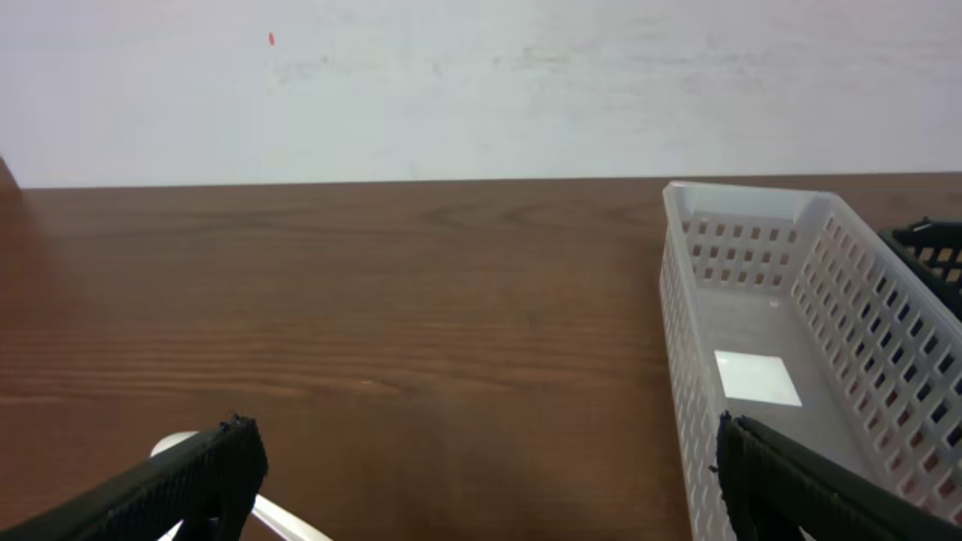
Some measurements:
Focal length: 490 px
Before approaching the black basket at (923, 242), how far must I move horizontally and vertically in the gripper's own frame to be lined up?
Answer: 0.303 meters to the right; 0.057 meters down
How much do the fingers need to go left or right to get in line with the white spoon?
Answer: 0.099 meters to the left
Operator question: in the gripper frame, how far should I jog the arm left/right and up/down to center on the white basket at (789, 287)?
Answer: 0.242 meters to the right; 0.109 meters down
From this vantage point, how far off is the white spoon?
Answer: 0.244 meters
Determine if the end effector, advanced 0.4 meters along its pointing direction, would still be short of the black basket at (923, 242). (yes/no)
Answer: No
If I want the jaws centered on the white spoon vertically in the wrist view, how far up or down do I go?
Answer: 0.148 meters down
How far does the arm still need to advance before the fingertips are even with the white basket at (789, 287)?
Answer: 0.270 meters
